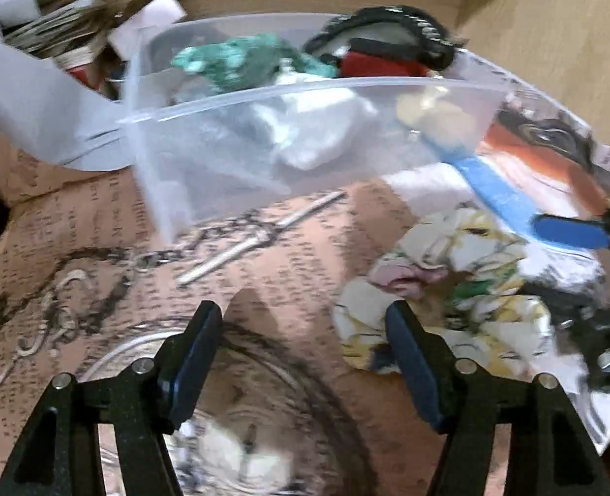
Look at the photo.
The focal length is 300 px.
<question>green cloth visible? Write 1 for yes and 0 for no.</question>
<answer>1</answer>
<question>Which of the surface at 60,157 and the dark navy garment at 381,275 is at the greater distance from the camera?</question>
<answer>Not found</answer>
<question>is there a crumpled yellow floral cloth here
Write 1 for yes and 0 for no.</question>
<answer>1</answer>
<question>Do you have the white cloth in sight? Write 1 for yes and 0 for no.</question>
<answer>1</answer>
